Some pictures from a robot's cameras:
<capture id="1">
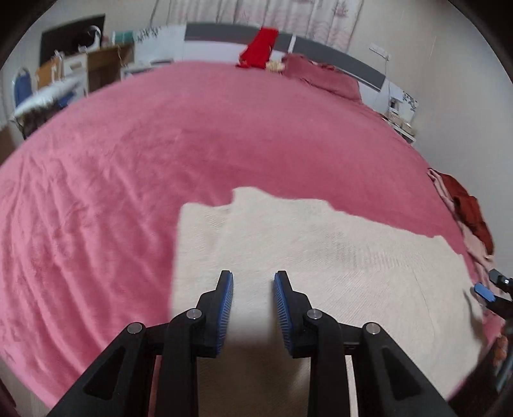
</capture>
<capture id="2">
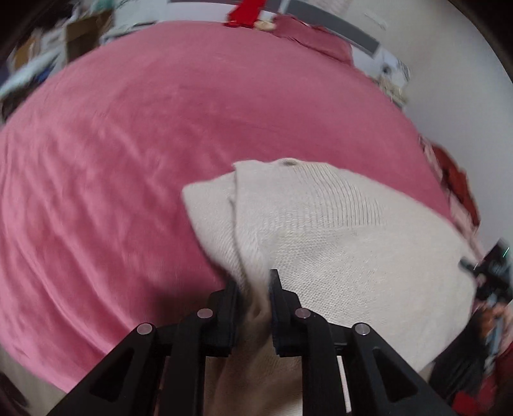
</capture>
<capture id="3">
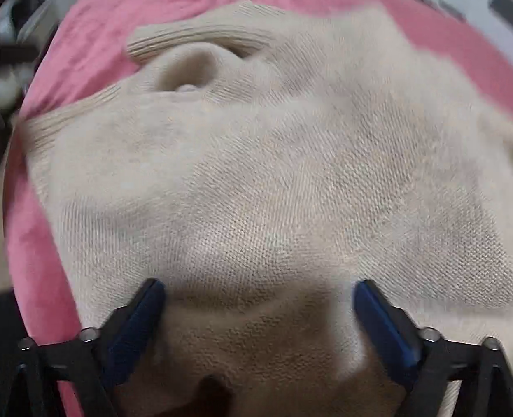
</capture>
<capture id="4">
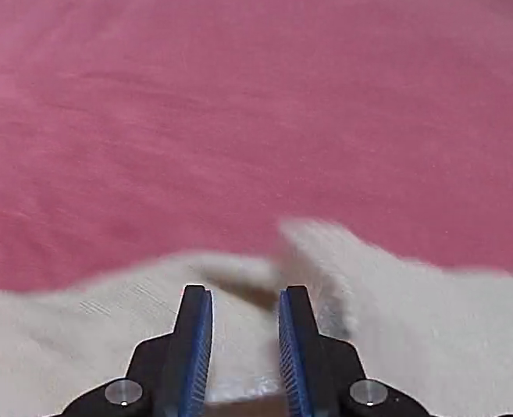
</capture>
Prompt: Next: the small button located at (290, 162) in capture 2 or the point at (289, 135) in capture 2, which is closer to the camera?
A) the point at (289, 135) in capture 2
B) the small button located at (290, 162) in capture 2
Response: B

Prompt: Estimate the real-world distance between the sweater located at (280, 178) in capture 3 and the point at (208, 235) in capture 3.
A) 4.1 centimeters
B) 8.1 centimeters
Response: A

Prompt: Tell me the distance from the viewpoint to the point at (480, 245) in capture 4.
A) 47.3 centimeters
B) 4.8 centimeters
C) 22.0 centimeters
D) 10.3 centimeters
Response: C

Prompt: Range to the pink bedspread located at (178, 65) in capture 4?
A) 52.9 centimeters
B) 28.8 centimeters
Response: B

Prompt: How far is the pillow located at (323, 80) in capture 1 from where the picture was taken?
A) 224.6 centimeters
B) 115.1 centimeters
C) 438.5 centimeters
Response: B

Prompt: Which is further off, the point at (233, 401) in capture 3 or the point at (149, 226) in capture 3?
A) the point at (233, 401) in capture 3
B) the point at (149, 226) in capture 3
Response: B

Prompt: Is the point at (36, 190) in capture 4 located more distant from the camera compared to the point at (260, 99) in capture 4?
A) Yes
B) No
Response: B

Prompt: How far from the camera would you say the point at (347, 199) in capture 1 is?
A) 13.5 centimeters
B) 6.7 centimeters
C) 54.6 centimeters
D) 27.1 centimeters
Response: D

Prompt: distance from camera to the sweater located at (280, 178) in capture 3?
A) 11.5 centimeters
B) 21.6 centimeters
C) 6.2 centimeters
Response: A

